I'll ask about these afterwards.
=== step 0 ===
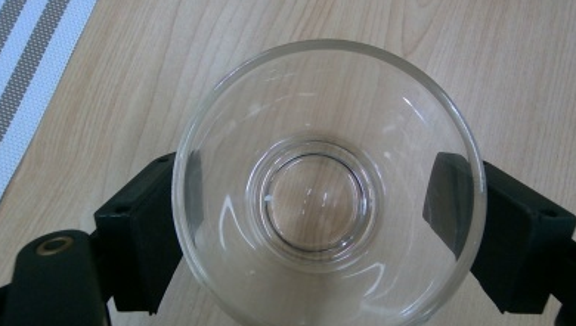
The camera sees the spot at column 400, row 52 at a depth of 17.1cm.
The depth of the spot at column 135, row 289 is 6.9cm.
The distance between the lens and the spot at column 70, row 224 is 15.8cm.
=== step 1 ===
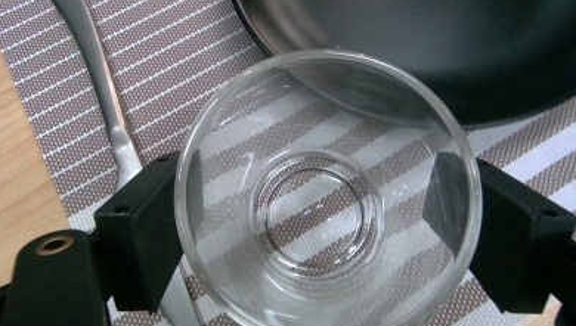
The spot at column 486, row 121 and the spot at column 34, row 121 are 22.9cm apart.
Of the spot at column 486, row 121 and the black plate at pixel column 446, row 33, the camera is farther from the black plate at pixel column 446, row 33.
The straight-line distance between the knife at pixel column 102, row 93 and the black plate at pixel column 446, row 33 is 18.7cm.
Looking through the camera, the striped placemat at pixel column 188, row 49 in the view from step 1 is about 18.0cm away.
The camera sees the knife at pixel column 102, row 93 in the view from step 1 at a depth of 17.2cm.
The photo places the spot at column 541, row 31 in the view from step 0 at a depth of 17.3cm.
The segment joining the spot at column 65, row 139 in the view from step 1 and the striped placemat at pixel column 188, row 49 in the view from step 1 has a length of 8.3cm.
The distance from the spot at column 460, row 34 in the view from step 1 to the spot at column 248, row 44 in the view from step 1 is 11.3cm.
